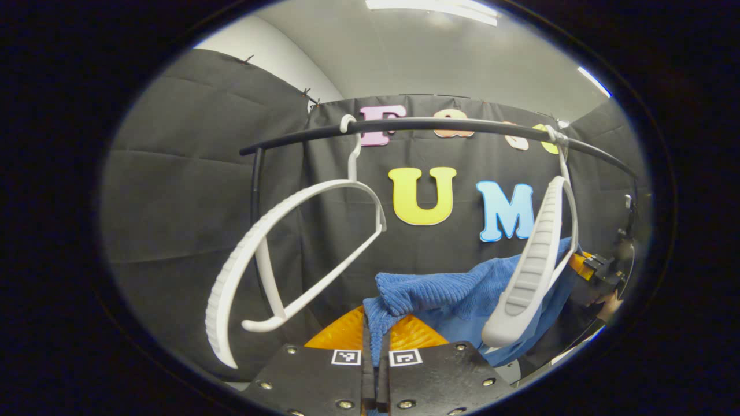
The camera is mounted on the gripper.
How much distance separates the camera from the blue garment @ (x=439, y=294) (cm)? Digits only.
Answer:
11.9
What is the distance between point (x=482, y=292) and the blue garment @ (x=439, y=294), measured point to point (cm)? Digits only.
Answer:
6.9
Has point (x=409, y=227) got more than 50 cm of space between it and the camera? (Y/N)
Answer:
Y
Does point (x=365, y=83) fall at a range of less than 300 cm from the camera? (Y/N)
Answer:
Y
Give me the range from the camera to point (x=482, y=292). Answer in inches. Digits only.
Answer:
5.7
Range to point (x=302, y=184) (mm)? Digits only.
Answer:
1023
